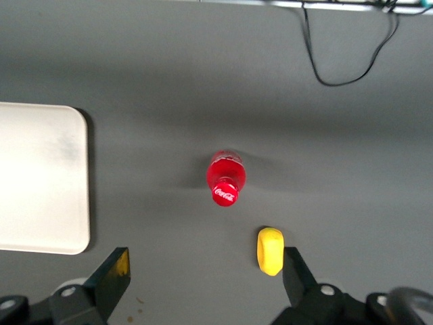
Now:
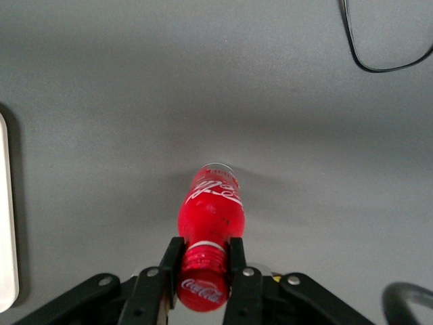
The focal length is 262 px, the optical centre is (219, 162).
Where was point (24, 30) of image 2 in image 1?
[100, 62]
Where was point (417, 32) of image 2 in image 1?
[358, 59]
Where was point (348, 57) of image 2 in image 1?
[313, 77]
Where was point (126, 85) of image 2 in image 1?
[165, 97]
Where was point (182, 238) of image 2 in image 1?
on the gripper
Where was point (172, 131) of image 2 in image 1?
[196, 127]
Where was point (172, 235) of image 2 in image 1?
[196, 199]
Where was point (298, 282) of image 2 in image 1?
on the gripper
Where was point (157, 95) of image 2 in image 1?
[186, 103]
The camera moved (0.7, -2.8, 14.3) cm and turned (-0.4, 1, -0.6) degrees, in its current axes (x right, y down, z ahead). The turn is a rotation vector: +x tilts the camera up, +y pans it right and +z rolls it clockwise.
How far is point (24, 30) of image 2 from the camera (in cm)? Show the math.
Same point in image 1: (100, 62)
Lens distortion: small
Without the rotation = (100, 62) rotated by (0.4, -1, 0.6) degrees = (95, 58)
Shift in x = 95 − 24 = 71 px
Pixels from centre = 95 − 219 = -124 px
Depth = (focal length × move right − pixels from centre × move ahead) ÷ shift = (262 × 0.7 − (-124) × 14.3) ÷ 71 = (183.4 − (-1773.2)) ÷ 71 = 1956.6 ÷ 71 = 27.6 cm
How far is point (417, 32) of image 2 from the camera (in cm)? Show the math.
Same point in image 1: (358, 59)
Lens distortion: small
Without the rotation = (358, 59) rotated by (0.4, -1, 0.6) degrees = (354, 59)
Shift in x = 354 − 417 = -63 px
Pixels from centre = 354 − 219 = 135 px
Depth = (focal length × move right − pixels from centre × move ahead) ÷ shift = (262 × 0.7 − 135 × 14.3) ÷ (-63) = (183.4 − 1930.5) ÷ (-63) = -1747.1 ÷ (-63) = 27.7 cm
